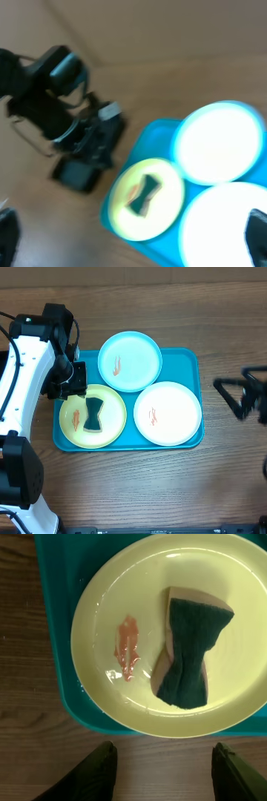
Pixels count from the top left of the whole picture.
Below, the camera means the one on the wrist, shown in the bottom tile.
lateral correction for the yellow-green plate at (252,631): right
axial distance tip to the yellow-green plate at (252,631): 13 centimetres
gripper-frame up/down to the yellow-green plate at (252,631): up 1 centimetre
